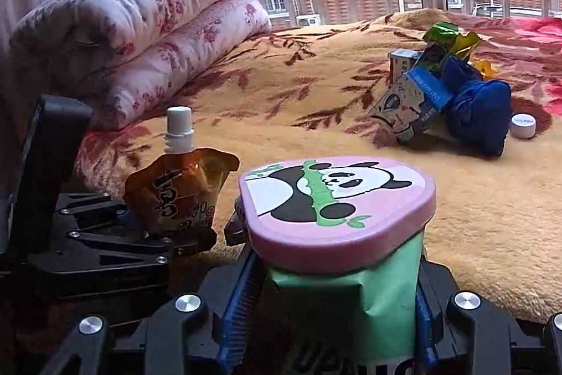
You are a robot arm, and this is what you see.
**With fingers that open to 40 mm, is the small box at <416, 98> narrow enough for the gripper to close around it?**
nope

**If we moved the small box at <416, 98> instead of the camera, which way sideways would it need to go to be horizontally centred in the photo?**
left

